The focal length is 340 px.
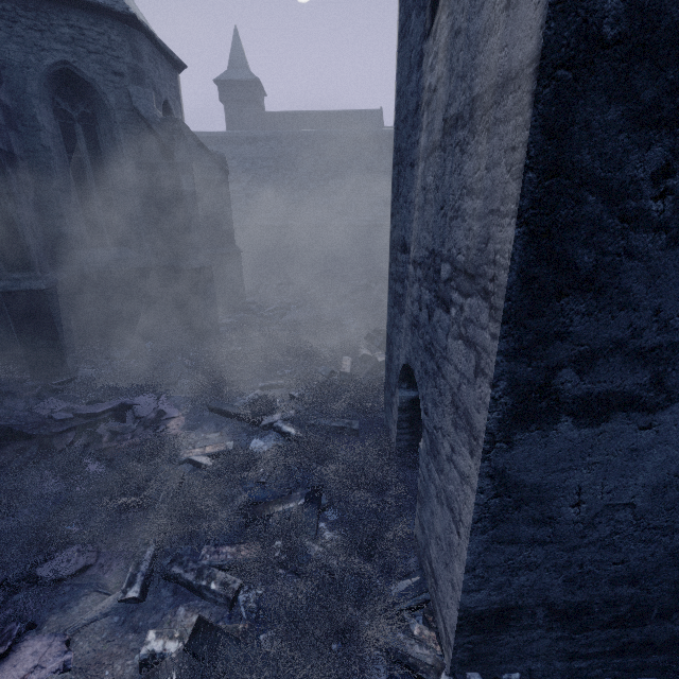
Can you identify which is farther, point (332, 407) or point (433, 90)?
point (332, 407)

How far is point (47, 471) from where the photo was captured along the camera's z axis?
4.41m

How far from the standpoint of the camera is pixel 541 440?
6.41ft

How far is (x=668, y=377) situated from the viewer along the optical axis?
1.84 m

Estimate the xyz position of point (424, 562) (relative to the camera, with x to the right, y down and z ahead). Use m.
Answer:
(0.83, 2.18, 3.31)

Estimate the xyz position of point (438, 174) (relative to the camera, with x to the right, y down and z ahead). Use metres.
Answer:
(0.77, -1.28, 2.63)

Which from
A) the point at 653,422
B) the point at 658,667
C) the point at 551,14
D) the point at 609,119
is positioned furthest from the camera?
the point at 658,667

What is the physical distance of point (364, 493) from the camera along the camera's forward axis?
409 centimetres

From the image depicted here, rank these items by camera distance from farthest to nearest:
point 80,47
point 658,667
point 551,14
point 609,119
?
point 80,47 > point 658,667 > point 609,119 > point 551,14

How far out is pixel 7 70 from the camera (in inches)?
249

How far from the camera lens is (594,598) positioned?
94.9 inches

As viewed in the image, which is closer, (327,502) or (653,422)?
(653,422)

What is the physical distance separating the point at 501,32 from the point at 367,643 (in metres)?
4.18

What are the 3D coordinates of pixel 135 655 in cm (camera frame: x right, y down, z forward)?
(-175, 271, 291)

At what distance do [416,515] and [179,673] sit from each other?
2370mm

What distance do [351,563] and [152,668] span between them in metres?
1.79

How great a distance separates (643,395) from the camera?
1875mm

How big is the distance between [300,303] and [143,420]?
8.04 metres

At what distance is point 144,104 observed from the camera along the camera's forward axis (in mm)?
7812

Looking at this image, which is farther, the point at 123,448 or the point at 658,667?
the point at 123,448

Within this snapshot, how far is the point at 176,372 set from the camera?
7.76m

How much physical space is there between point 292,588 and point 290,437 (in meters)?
2.27

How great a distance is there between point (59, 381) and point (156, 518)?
4.53 metres
